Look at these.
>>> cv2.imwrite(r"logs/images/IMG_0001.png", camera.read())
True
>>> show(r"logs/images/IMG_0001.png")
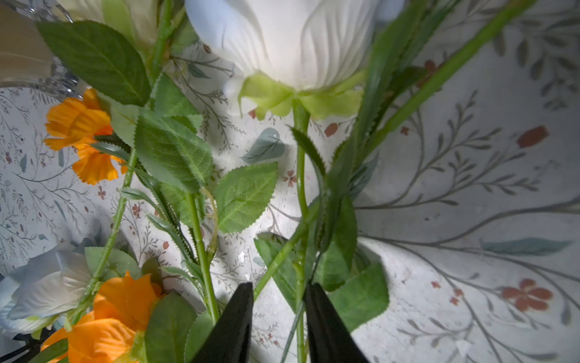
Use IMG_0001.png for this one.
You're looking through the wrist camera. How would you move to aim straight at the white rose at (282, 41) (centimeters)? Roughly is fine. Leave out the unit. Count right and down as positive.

(0, -10)

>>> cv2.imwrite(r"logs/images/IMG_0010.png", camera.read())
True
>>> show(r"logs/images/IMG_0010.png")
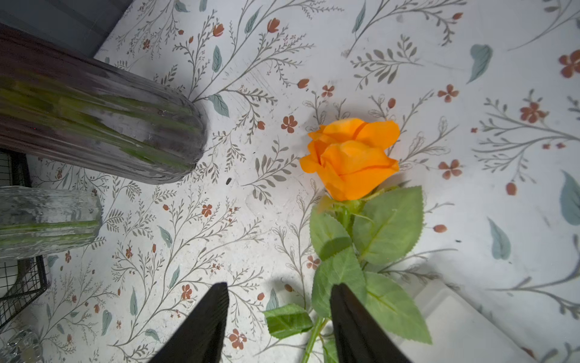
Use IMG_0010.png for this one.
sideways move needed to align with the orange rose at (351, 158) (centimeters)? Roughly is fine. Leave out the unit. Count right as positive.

4

